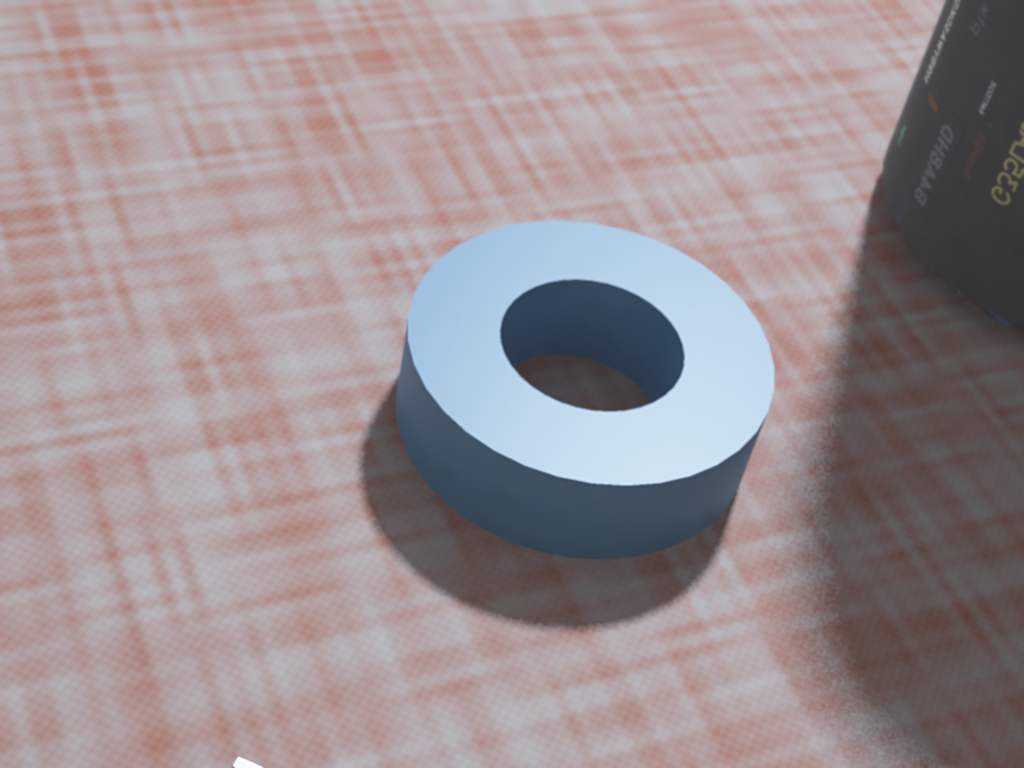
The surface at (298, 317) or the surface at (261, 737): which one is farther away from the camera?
the surface at (298, 317)
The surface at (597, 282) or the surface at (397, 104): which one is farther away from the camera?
the surface at (397, 104)
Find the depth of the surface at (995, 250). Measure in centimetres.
roughly 32.0 centimeters
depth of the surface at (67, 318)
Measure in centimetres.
roughly 29.6 centimeters
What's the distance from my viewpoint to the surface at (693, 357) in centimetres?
roughly 28.6 centimeters
